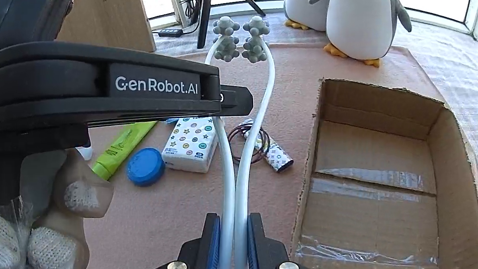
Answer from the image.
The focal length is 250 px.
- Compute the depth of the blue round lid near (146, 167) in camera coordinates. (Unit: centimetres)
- 28.0 cm
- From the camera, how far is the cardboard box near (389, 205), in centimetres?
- 21.3 cm
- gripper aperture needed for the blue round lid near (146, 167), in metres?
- 0.048 m
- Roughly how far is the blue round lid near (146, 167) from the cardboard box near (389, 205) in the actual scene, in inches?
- 10.8 in
